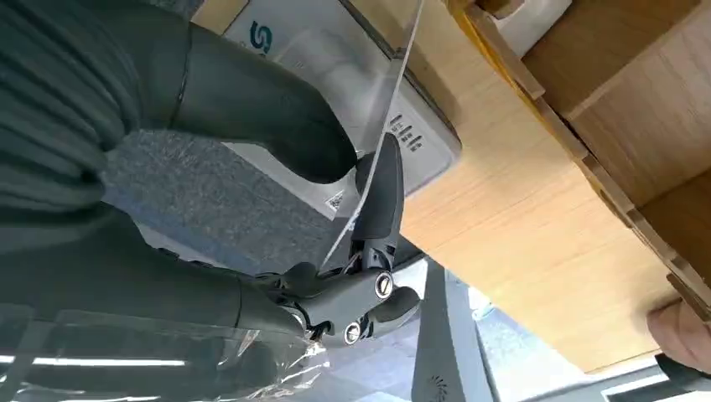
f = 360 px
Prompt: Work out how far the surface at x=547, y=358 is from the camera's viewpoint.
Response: The surface at x=547, y=358 has a depth from the camera of 99.8 inches.

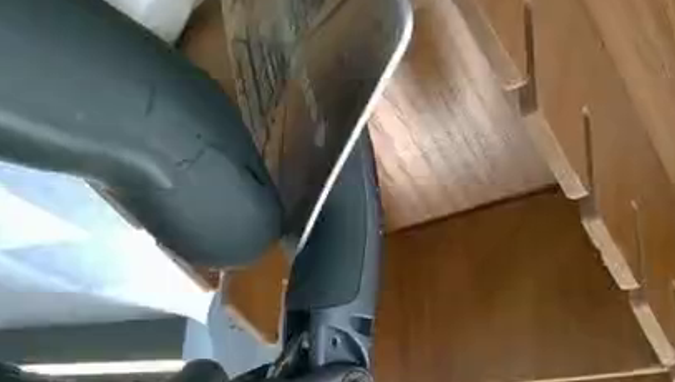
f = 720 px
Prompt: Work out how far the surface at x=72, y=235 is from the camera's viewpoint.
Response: The surface at x=72, y=235 has a depth from the camera of 103.8 inches.

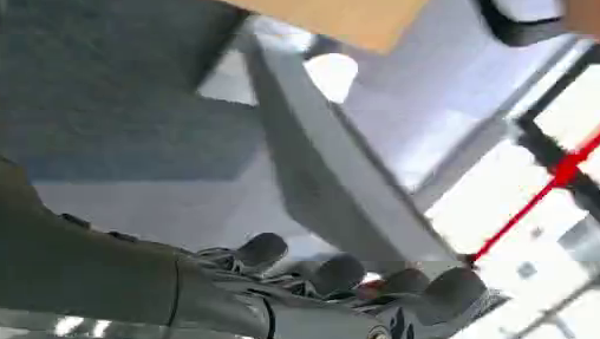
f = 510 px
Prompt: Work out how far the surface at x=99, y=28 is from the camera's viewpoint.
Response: The surface at x=99, y=28 has a depth from the camera of 51.7 inches.

